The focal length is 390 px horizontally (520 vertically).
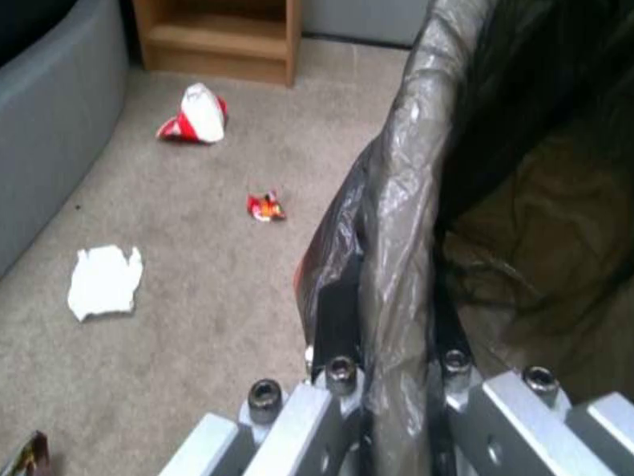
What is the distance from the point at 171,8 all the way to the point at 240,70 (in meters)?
0.27

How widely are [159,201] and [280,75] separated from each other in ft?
1.53

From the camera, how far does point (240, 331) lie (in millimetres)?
577

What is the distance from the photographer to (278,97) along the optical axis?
1014 mm

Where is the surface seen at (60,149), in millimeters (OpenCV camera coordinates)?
(-421, -108, 679)

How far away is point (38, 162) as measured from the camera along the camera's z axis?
63.1 cm

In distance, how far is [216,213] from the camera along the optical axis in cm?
73.3

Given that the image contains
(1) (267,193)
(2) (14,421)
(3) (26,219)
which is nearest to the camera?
(2) (14,421)

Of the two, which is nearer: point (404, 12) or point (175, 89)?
point (175, 89)

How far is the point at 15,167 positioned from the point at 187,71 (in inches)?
21.98

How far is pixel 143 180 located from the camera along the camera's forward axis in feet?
2.52

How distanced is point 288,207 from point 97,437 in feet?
1.34

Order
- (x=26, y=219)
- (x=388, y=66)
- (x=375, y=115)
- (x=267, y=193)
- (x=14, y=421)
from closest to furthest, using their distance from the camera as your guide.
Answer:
(x=14, y=421) < (x=26, y=219) < (x=267, y=193) < (x=375, y=115) < (x=388, y=66)

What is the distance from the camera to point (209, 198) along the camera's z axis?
754 mm

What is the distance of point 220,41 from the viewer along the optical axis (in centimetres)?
106.3

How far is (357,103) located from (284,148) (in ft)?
0.83

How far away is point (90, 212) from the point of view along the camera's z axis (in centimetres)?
69.3

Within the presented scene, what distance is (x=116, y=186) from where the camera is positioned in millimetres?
748

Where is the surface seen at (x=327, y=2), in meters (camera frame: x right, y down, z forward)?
(0.035, -0.546, 1.249)

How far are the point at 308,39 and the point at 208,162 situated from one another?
583mm

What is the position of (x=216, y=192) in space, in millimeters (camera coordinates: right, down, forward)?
(-189, -64, 770)

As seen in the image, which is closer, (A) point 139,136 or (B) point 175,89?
(A) point 139,136

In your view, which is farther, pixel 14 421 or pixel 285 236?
pixel 285 236
